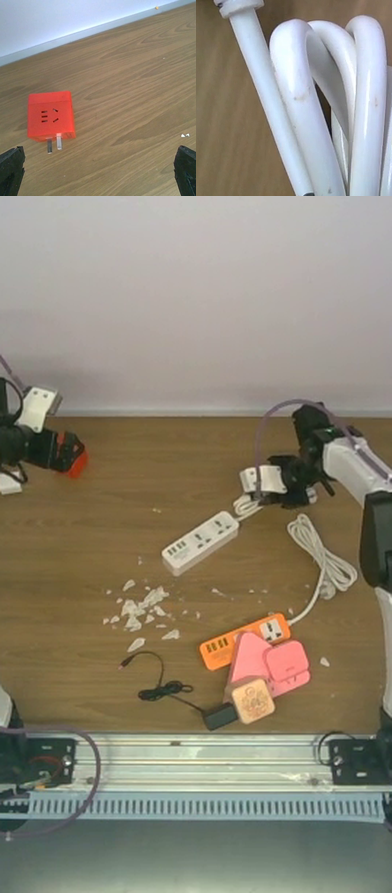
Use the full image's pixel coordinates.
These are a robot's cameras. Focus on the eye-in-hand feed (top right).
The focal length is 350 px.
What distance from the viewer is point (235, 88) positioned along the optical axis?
4.21 inches

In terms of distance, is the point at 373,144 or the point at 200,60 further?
the point at 200,60

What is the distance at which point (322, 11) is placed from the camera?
11.0 centimetres

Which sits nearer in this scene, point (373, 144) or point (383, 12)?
point (373, 144)

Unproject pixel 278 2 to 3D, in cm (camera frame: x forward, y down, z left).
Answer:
(10.8, -2.9, 0.4)

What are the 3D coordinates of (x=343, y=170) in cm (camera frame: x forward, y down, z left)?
(8.7, 1.8, -1.3)

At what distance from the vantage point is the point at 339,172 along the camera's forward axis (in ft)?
0.252

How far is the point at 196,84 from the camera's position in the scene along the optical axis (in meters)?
0.105

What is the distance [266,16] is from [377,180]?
2.37 inches

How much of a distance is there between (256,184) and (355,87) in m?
0.048

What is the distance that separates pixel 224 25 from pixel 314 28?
0.098 feet

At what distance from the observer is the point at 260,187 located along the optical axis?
0.109 metres

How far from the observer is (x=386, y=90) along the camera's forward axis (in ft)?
0.247

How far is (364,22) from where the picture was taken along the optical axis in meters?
0.081

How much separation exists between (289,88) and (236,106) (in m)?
0.037

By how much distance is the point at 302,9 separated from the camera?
0.109 meters

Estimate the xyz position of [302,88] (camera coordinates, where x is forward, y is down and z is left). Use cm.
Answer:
(7.3, -0.2, -0.2)

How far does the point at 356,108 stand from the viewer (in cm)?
7.5

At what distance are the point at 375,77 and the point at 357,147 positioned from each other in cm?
1.6
